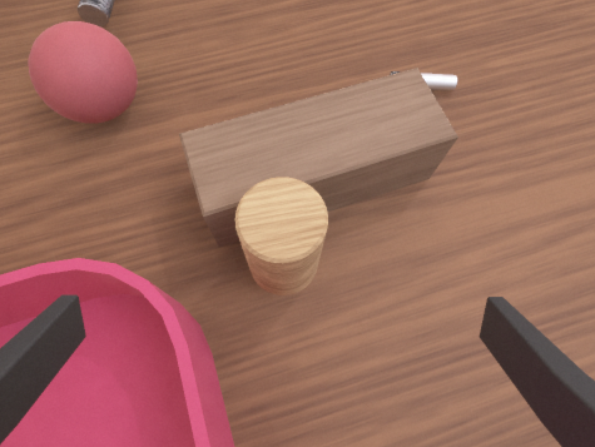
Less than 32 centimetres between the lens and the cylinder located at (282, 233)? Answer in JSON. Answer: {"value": true}
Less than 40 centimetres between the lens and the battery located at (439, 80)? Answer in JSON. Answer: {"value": true}
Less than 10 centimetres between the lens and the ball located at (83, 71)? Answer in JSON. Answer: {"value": false}
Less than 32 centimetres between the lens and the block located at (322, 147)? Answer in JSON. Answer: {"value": true}
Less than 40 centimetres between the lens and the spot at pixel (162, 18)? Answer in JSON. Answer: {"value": true}
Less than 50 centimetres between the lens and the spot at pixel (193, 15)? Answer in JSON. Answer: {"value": true}
